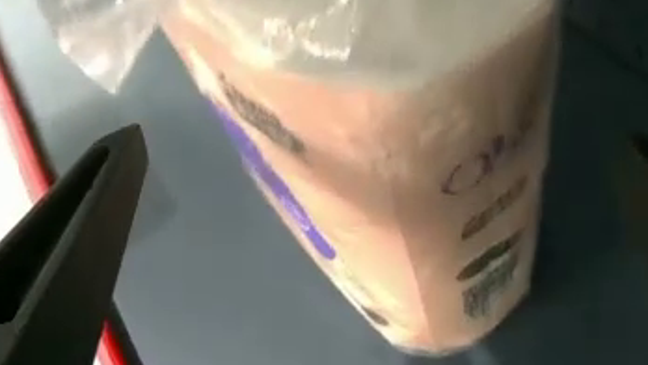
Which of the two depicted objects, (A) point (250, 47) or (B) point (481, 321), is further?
(B) point (481, 321)

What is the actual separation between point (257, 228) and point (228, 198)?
26mm

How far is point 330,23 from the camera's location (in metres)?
0.115

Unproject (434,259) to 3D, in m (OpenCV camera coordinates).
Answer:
(0.031, 0.022, 0.174)

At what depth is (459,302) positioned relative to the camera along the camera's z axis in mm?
211

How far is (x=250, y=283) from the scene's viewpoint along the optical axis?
30.0cm

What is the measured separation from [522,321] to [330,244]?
11.6cm

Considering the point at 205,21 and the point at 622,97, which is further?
the point at 622,97

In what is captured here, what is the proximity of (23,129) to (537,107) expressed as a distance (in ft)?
1.118

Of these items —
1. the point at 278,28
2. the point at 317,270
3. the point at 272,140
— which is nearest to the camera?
the point at 278,28

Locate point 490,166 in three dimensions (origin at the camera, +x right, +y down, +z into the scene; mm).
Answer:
(38, -4, 140)

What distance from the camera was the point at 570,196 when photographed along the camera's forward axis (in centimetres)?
28.8

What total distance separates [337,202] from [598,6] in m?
0.233

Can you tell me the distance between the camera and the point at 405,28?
0.112 metres

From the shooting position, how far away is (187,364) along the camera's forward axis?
288 mm

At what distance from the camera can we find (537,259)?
27.7 centimetres

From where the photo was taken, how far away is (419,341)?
0.250 metres

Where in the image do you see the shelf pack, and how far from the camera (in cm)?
(369, 94), 11.0 cm
